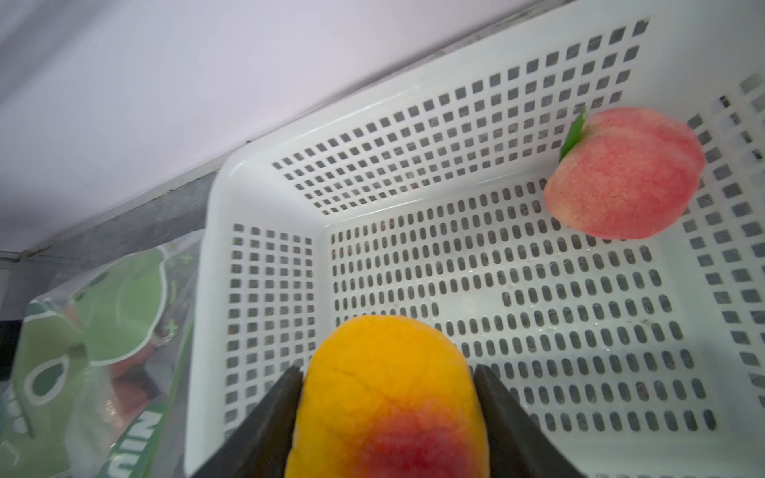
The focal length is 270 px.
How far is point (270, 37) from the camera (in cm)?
24.8
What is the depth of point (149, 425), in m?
0.223
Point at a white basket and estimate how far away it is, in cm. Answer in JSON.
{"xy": [378, 210], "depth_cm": 26.5}
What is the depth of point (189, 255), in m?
0.263
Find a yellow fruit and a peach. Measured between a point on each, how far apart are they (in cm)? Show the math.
Yellow fruit: pixel (391, 419), depth ≈ 6.7 cm
Peach: pixel (622, 185), depth ≈ 14.2 cm
Difference in the image plane ≈ 14.1 cm
Depth difference = 14.2 - 6.7 = 7.5 cm
Distance = sqrt(difference in the image plane^2 + depth difference^2) = sqrt(14.1^2 + 7.5^2) = 16.0 cm
